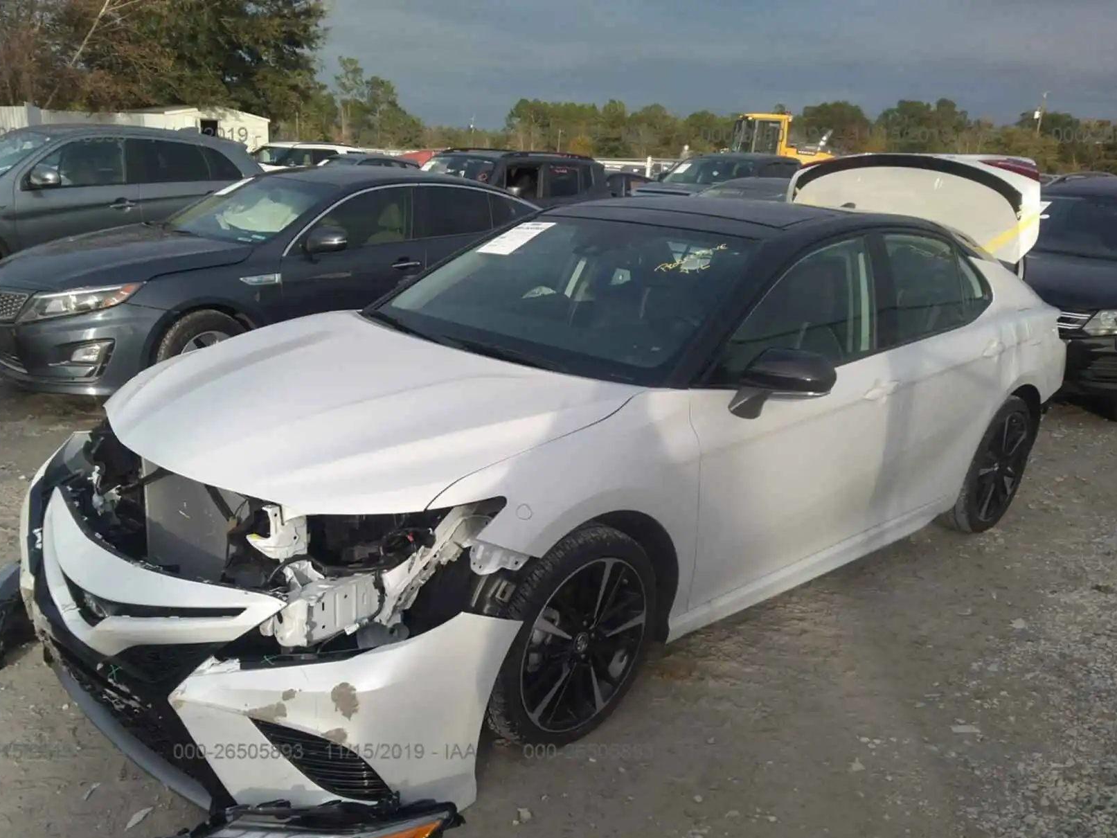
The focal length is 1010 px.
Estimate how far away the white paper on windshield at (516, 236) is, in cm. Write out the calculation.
Edges: (475, 251), (556, 223)
Physical size ≈ 36.4 cm
Size in the image = √((556 - 475)² + (251 - 223)²) = 86 px
Distance = focal length × physical size / size in the image = 1010 × 36.4 / 86 = 427.5 cm
